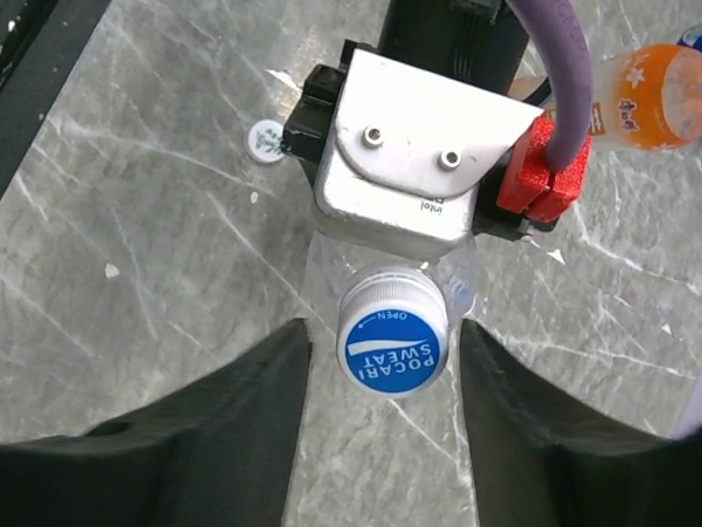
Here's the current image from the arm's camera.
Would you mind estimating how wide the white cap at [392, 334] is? 28mm.
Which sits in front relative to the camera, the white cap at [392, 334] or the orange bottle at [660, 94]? The white cap.
